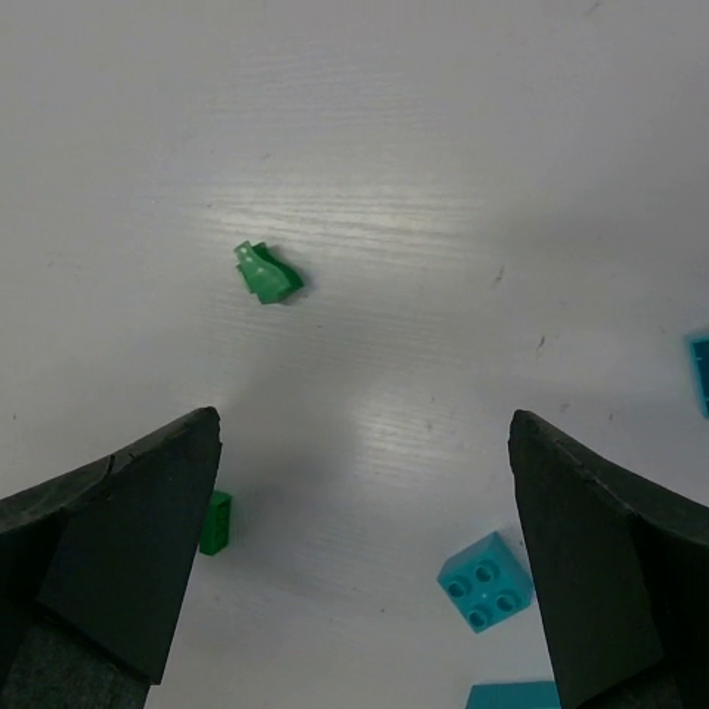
Which side should I shove the tiny green brick at (x=214, y=538) from, right or left, so it slides out of the frame across the closer side edge?
=> right
Placing cropped thumbnails of the tiny green brick at (x=214, y=538) and the teal-blue lego at (x=486, y=584) side by side in their original left-to-right order, which would be at the left end, the teal-blue lego at (x=486, y=584) or the tiny green brick at (x=214, y=538)?
=> the tiny green brick
